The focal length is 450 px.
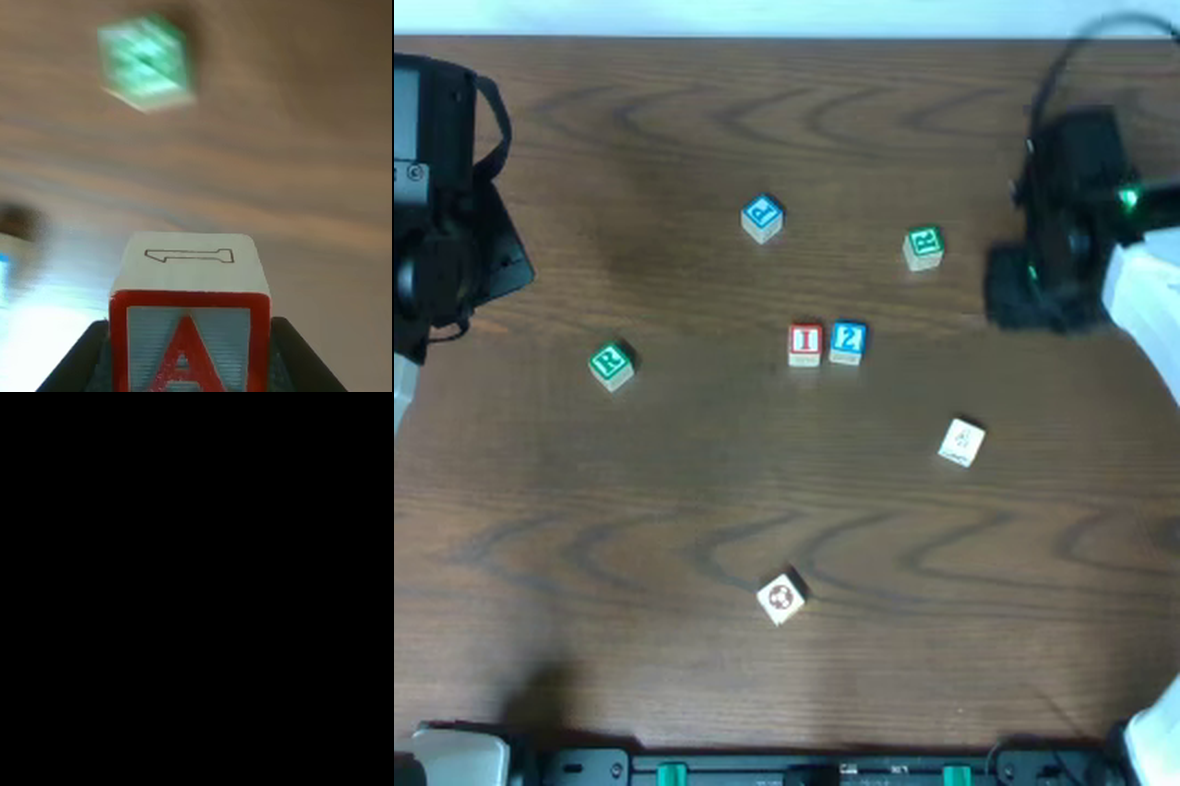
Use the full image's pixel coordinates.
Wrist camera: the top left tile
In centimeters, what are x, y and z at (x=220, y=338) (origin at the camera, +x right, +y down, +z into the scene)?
(0.4, 2.5, 8.1)

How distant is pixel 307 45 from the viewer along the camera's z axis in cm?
22.6

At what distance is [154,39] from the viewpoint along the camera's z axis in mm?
198

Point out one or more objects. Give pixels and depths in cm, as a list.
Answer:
- cube (189, 346): 8.1 cm

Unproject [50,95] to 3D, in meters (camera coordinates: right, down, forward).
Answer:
(-0.076, -0.052, 0.231)

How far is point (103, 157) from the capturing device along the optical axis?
23.3cm

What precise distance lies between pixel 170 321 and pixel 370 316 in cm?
18.7

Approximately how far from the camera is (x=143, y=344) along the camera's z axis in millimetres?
81

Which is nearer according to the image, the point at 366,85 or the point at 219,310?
the point at 219,310

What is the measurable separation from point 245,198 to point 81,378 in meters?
0.171

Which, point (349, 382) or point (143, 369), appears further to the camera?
point (349, 382)

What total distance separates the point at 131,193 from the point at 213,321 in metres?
0.160

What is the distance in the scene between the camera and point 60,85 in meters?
0.230

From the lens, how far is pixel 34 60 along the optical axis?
23.0 centimetres

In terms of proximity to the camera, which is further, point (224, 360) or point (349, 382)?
point (349, 382)

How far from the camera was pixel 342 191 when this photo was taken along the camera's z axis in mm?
231

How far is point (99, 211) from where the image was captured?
235 millimetres
